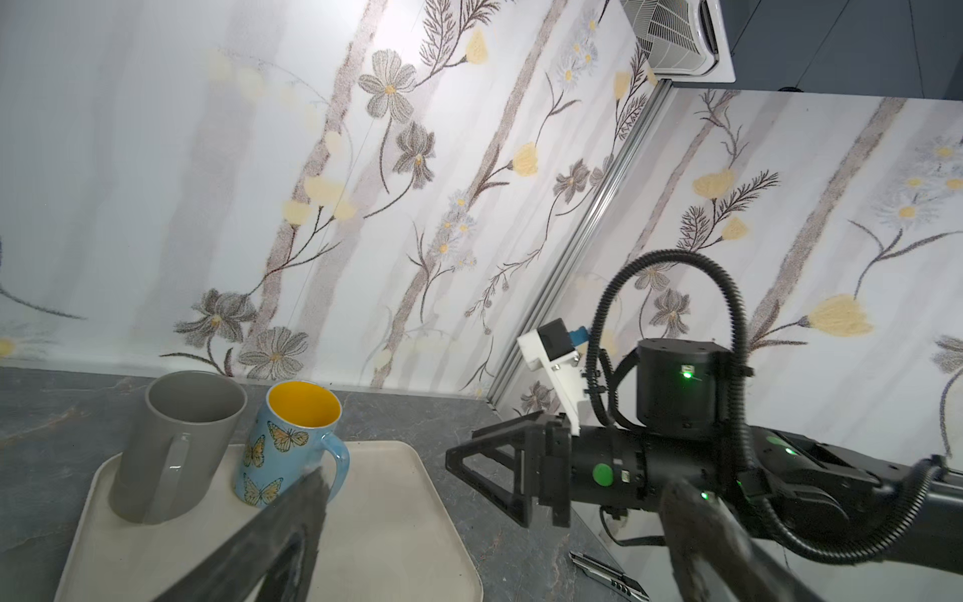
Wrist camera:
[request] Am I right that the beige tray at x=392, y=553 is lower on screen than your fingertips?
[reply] Yes.
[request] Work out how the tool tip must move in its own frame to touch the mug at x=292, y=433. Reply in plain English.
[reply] Move the gripper 214 mm left, 199 mm down and 206 mm forward.
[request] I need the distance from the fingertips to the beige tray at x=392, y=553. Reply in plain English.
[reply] 432 mm in a straight line.
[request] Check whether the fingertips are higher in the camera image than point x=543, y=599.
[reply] Yes.
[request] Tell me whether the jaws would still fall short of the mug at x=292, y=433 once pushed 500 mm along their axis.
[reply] no
